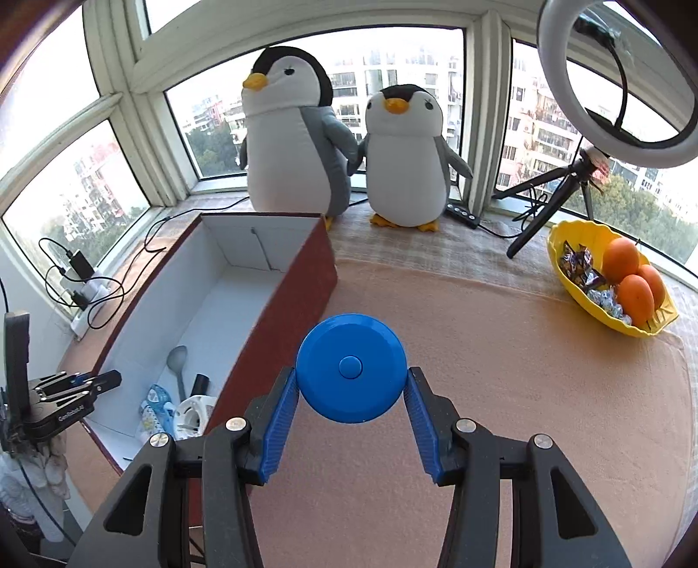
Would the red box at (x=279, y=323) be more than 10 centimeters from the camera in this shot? yes
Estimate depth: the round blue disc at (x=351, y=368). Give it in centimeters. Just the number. 11.0
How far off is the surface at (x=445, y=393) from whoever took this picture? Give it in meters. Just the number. 0.245
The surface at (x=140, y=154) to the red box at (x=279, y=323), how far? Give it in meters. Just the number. 0.638
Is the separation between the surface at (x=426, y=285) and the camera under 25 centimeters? no
